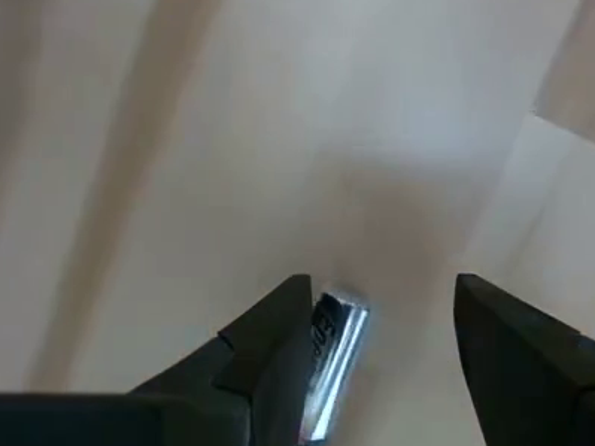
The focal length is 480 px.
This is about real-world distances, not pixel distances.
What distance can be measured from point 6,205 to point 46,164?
0.040ft

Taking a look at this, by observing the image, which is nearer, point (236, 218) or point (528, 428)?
point (528, 428)

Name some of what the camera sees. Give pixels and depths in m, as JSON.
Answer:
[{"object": "silvery battery", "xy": [331, 358], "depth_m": 0.114}]

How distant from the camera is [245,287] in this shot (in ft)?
0.369

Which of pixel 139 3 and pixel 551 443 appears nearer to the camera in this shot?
pixel 551 443

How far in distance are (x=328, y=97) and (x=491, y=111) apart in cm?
3.7

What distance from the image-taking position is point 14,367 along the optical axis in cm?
11.4

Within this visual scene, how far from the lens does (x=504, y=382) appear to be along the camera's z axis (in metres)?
0.077

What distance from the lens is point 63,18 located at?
0.318 feet

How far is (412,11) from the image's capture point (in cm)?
10.0

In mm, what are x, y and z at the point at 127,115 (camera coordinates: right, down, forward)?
(-35, -22, 102)

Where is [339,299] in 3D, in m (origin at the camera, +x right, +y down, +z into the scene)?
(0.010, 0.018, 0.112)

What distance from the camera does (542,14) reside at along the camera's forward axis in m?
0.102

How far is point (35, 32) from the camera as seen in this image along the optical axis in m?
0.097

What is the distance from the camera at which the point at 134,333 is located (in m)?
0.113

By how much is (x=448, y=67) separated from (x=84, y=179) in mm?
82

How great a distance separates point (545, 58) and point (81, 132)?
10.2cm
